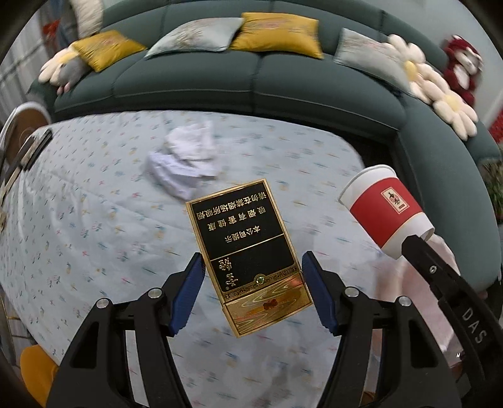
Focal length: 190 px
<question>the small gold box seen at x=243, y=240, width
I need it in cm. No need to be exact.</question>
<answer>5 cm</answer>
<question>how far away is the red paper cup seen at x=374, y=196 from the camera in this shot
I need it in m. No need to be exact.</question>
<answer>0.14 m</answer>
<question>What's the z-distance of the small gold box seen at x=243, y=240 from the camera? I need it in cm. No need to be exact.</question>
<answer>12 cm</answer>
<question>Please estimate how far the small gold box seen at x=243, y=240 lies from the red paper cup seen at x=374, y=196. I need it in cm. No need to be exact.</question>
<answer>12 cm</answer>
